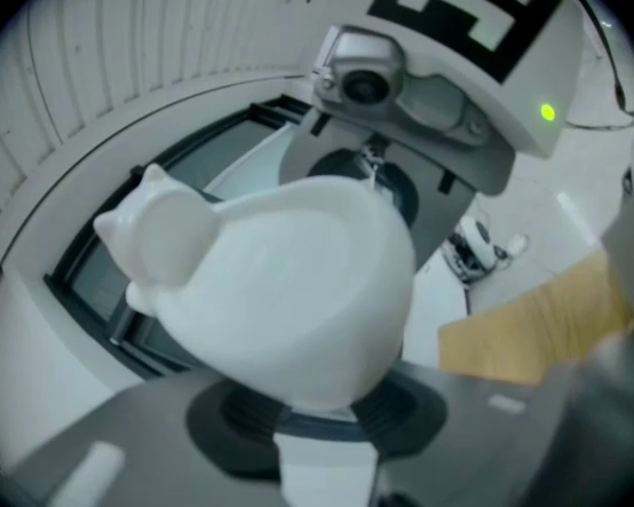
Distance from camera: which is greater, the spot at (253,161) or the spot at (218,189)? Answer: The spot at (253,161).
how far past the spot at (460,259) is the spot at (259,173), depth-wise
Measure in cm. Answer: 28.0 cm.
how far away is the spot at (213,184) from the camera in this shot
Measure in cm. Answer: 112.1 cm.
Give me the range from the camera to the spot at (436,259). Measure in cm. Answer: 115.9 cm.
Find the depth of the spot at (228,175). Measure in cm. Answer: 120.7 cm.
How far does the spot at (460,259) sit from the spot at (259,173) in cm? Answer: 168.9 cm.
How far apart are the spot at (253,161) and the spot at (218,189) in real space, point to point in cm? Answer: 45.7 cm.
